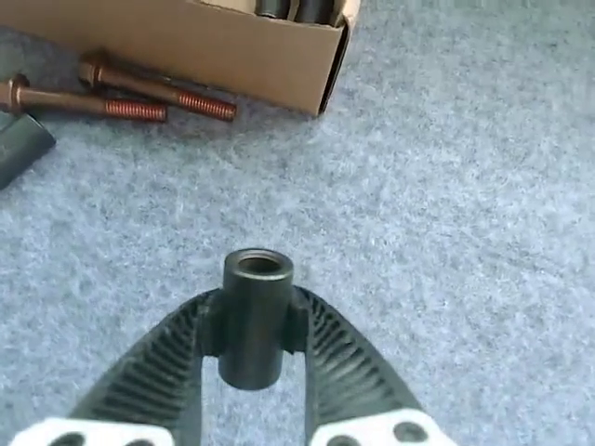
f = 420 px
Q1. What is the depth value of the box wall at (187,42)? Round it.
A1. In this image, the depth of the box wall at (187,42) is roughly 18 cm.

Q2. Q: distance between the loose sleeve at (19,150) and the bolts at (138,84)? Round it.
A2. Going straight from the loose sleeve at (19,150) to the bolts at (138,84) covers 6 cm.

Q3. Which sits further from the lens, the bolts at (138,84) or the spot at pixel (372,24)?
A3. Of the spot at pixel (372,24) and the bolts at (138,84), the one with the larger depth is the spot at pixel (372,24).

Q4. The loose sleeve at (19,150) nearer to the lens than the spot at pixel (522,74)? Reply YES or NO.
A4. YES

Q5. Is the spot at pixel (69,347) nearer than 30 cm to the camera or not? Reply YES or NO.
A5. YES

